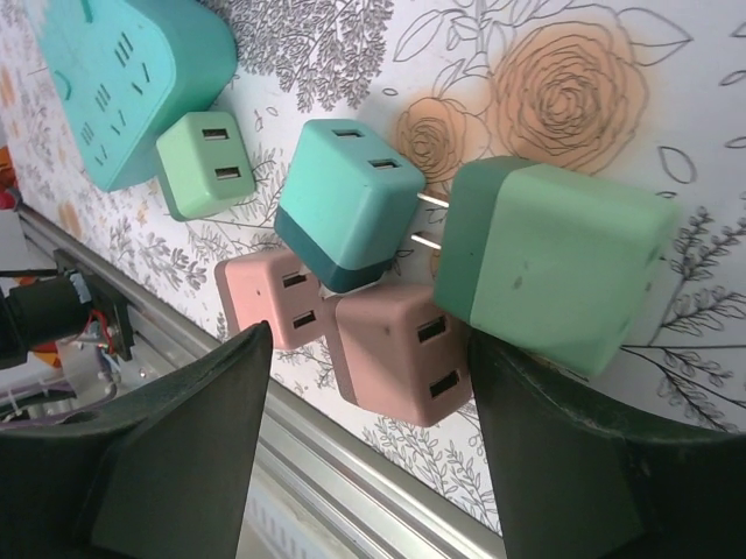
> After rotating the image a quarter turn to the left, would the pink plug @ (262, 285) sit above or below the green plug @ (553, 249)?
Below
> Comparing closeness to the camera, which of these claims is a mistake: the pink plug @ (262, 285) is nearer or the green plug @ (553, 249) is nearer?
The pink plug is nearer
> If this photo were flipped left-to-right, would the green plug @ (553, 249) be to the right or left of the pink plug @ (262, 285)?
Left
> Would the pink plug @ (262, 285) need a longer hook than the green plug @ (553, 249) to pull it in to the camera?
Yes
